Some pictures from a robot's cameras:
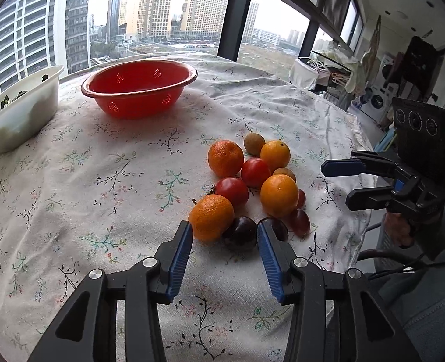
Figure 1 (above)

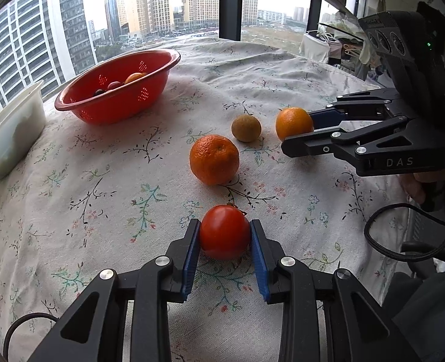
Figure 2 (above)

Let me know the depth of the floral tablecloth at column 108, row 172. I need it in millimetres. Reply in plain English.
I'd say 177 millimeters.

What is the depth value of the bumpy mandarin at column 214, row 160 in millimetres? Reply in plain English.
147 millimeters.

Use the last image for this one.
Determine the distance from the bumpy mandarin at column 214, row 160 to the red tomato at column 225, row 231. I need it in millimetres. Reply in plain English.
That's roughly 61 millimeters.

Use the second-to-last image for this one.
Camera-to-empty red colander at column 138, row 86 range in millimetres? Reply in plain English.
About 354 millimeters.

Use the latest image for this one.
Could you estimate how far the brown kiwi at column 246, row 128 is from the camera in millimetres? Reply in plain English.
Estimated at 187 millimeters.

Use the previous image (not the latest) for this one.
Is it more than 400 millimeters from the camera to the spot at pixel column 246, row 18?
yes

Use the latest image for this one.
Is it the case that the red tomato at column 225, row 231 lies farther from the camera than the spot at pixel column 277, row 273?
yes

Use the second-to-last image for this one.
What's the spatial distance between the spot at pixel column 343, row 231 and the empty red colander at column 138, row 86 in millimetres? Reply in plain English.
That's roughly 464 millimeters.

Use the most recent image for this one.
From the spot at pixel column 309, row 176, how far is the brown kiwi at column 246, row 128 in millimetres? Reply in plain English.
roughly 80 millimeters

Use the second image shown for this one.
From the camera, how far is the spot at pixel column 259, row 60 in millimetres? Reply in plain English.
That's 396 millimeters.

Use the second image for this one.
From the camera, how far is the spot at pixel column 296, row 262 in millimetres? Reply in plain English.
75 millimeters or so.

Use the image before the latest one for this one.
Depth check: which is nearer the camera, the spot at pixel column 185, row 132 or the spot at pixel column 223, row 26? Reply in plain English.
The spot at pixel column 185, row 132 sits closer.

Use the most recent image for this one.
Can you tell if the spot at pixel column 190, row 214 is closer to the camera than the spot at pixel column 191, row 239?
no

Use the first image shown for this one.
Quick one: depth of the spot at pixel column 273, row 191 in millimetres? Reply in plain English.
Estimated at 181 millimeters.

